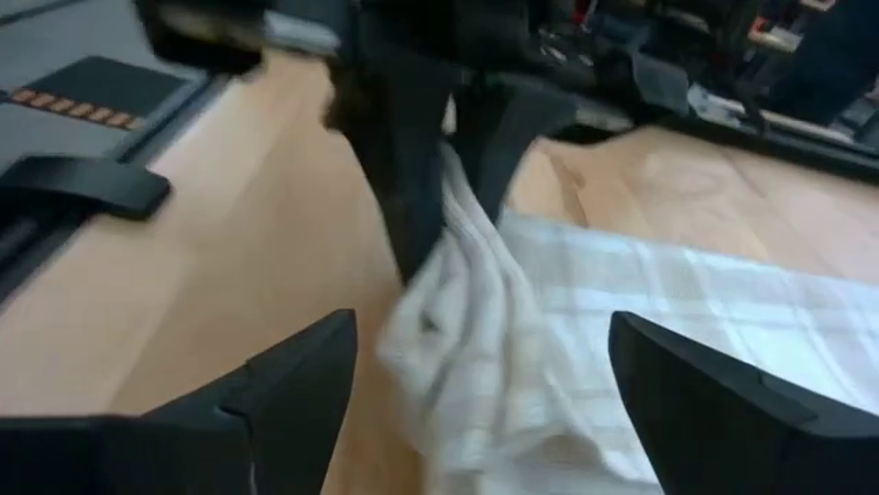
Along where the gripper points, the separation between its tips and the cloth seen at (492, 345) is 1.9 centimetres.
